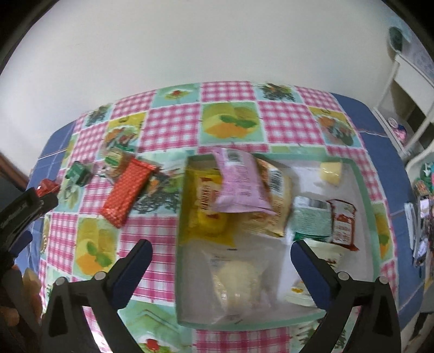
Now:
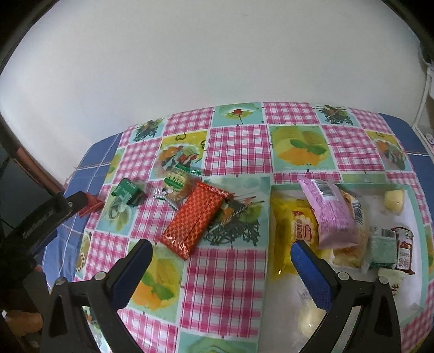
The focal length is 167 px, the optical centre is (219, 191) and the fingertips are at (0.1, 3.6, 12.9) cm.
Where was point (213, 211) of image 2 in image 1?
[141, 183]
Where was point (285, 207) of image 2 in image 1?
[195, 175]
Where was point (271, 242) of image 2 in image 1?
[184, 207]
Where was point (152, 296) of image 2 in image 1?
[96, 265]
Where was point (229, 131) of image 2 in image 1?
[165, 111]
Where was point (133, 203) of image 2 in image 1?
[81, 183]
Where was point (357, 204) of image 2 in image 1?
[276, 172]
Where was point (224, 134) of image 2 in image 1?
[160, 113]
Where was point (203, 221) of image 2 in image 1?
[132, 192]
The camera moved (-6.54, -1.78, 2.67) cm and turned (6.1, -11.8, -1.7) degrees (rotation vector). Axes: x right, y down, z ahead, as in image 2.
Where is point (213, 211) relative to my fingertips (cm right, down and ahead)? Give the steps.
In image 1: (141, 183)
Lens distortion: too large to triangulate
Depth by eye: about 25.0 cm
Right of the camera = (x - centre x) * depth / focal length = (213 - 219) * 25.0 / 167 = -0.9 cm
Down from the camera = (y - centre y) * depth / focal length = (211 - 191) * 25.0 / 167 = 3.0 cm
Offset = (right, down, depth) - fingertips = (-0.9, 3.0, 25.0) - (0.1, 3.6, 12.9) = (-1.0, -0.6, 12.1) cm
Between the fingers? no
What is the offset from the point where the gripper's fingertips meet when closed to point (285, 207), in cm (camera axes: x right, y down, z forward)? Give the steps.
In image 1: (195, 175)
Lens distortion: too large to triangulate
Depth by eye: about 19.0 cm
Right of the camera: about 7.9 cm
Down from the camera: about 2.0 cm
Offset = (right, down, depth) - fingertips = (7.9, 2.0, 19.0) - (0.1, 3.6, 12.9) = (7.8, -1.6, 6.1) cm
Between the fingers? no
